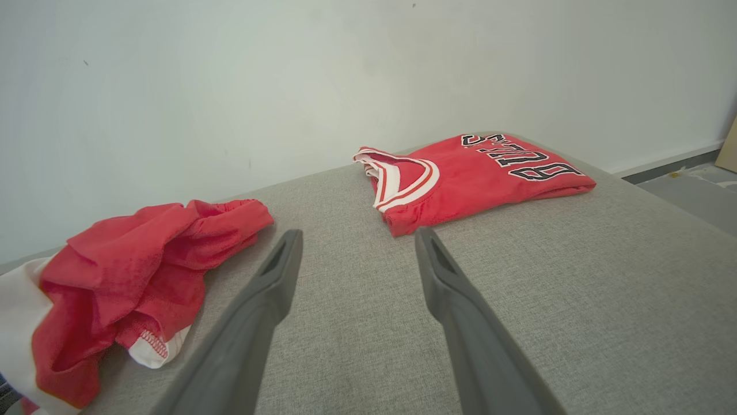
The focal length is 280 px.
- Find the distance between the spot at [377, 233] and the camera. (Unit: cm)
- 27.3 centimetres
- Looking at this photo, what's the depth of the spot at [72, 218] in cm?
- 57.6 centimetres
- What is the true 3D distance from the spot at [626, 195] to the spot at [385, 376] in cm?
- 28.9 centimetres
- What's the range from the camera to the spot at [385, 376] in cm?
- 16.8 centimetres
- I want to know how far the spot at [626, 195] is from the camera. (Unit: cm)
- 26.8 centimetres
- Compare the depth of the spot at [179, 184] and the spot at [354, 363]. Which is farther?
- The spot at [179, 184]
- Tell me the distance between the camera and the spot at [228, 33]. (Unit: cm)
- 47.6 centimetres
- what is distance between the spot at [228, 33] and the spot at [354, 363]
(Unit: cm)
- 56.9 centimetres
